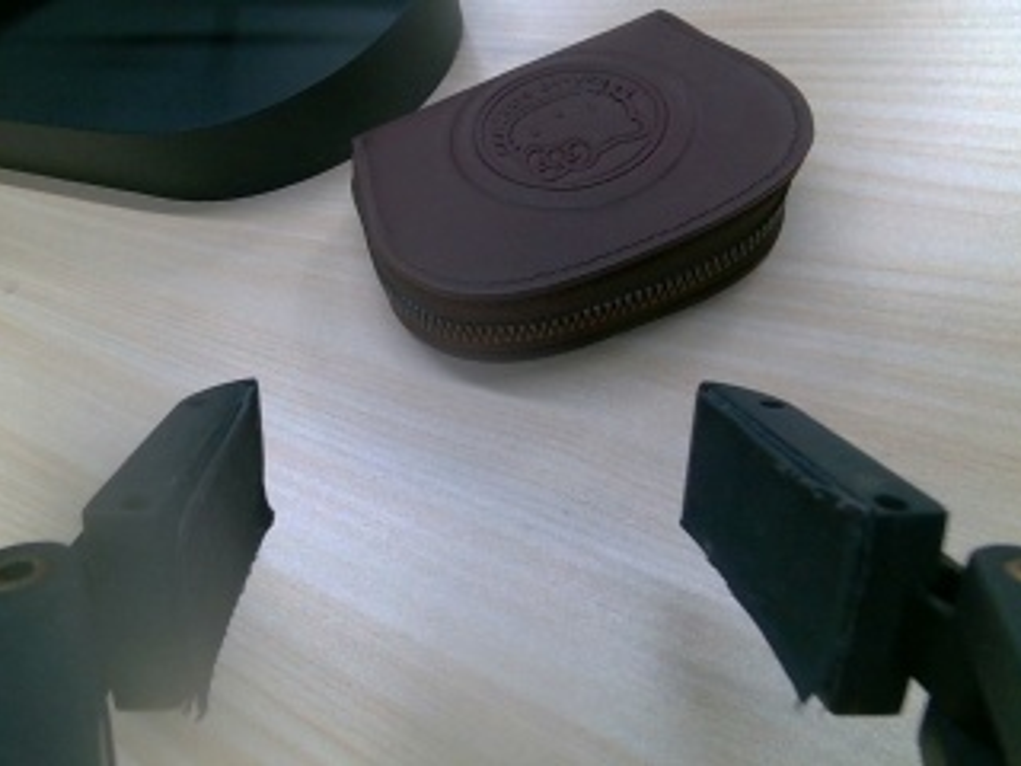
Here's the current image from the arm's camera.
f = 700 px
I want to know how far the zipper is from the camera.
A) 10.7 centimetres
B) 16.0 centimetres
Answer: B
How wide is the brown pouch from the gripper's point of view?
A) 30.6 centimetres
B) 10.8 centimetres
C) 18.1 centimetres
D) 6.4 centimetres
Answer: B
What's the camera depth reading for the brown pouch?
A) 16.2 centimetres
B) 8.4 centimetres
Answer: A
